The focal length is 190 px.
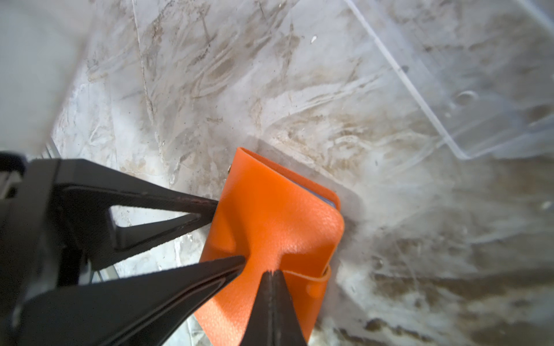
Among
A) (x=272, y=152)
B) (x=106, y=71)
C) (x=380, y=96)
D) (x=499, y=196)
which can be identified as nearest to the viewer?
(x=499, y=196)

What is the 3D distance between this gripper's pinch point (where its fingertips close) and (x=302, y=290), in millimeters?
15

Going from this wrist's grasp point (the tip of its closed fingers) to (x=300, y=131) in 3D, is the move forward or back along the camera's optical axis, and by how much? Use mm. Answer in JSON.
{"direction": "forward", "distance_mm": 18}

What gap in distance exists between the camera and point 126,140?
224 mm

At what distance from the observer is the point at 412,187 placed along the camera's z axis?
8.4 centimetres

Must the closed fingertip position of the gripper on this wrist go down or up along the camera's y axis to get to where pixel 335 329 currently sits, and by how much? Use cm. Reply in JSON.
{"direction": "down", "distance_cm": 2.4}

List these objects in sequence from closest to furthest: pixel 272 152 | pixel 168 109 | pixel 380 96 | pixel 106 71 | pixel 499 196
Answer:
pixel 499 196 → pixel 380 96 → pixel 272 152 → pixel 168 109 → pixel 106 71

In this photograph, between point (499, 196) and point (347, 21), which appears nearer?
point (499, 196)

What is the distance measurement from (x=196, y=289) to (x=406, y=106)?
0.122 metres

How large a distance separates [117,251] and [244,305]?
81 millimetres

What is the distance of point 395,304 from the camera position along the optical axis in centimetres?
8.5

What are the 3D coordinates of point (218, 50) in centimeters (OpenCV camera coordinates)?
(-4.3, -8.9, 15.2)

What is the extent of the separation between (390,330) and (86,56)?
0.486m

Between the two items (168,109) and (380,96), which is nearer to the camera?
(380,96)

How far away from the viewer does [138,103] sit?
0.214 m

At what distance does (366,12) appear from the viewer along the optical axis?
9.7 cm

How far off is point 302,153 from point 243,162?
0.113 feet

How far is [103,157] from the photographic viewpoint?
25.8 centimetres

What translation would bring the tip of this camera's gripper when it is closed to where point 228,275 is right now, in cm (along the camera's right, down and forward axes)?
(-2.4, 0.2, 1.0)

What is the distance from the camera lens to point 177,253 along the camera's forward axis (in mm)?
166

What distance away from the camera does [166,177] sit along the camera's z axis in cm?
18.0

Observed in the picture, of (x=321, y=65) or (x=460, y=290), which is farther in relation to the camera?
(x=321, y=65)

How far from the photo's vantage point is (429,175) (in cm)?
8.1

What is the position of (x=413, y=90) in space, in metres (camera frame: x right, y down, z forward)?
(0.061, -0.033, 0.086)

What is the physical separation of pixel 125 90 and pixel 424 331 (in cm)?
32.4

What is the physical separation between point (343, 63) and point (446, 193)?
0.241 feet

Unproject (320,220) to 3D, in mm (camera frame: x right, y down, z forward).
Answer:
(21, 21, 89)
